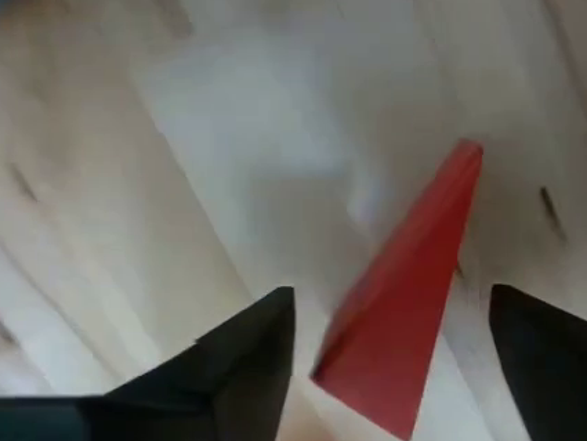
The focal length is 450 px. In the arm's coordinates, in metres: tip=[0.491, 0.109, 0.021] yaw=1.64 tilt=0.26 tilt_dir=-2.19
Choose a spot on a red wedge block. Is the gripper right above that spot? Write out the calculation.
Red wedge block: at (405, 303)
Going straight down, the gripper lands at: (392, 309)
Error right in the image ≈ 0.005 m
Error up in the image ≈ 0.008 m
Image right, in the arm's axes = (cos(yaw), sin(yaw)) = (cos(1.64), sin(1.64)) = (-0.069, 0.998)
Image up, in the arm's axes = (-sin(yaw), cos(yaw)) = (-0.998, -0.069)
Move = error right × image right + error up × image up = 0.005 × (-0.069, 0.998) + 0.008 × (-0.998, -0.069) = (-0.008, 0.004) m
Goal = tip + move = (0.491, 0.109) + (-0.008, 0.004) = (0.483, 0.113) m
Distance to move = √((-0.008)² + 0.004²) = 0.009 m
Lined up (within 0.02 m)? 0.009 < 0.02, so yes
